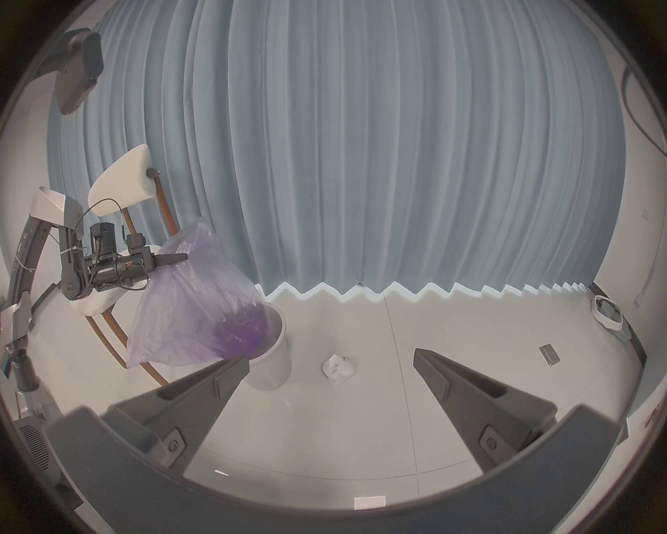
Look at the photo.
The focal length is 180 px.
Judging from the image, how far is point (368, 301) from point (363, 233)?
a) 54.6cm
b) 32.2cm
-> b
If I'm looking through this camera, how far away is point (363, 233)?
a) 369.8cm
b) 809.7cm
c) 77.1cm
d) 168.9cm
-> c
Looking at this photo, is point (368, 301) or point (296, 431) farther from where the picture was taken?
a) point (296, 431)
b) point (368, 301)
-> b
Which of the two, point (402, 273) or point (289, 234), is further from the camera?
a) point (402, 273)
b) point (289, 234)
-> a
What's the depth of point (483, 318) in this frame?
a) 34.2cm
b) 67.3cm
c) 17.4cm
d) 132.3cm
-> b
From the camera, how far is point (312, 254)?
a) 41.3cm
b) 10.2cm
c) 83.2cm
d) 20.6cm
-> c
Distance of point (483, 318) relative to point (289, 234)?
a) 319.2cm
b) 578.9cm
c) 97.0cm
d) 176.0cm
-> c
